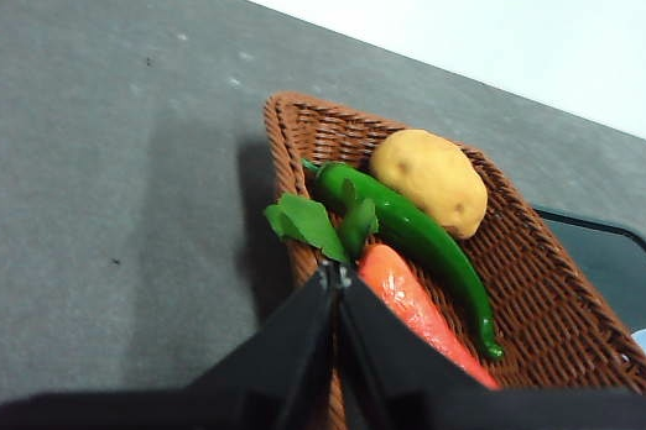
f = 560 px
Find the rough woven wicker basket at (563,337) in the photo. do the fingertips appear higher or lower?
In the photo, the fingertips appear higher than the rough woven wicker basket at (563,337).
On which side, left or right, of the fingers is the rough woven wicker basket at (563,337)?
Going by the photo, right.
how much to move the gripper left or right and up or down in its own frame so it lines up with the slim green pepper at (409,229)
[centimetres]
Go 4.8 centimetres to the right and 9.3 centimetres down.
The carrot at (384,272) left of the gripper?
no
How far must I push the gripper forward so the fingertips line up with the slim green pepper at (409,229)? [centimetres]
I'd say 21.4 centimetres.
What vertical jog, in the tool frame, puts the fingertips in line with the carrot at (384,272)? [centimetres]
The up/down move of the end effector in its own frame that lines it up with the carrot at (384,272) is 6.2 centimetres down.
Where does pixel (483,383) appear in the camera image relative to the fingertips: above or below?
In the camera image, pixel (483,383) is below the fingertips.
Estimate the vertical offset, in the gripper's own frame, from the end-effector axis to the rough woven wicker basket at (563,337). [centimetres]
Shift 13.4 centimetres down.
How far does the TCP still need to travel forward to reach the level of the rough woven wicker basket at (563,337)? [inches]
Something like 6.1 inches.
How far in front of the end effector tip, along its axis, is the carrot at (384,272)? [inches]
Around 4.3 inches forward.
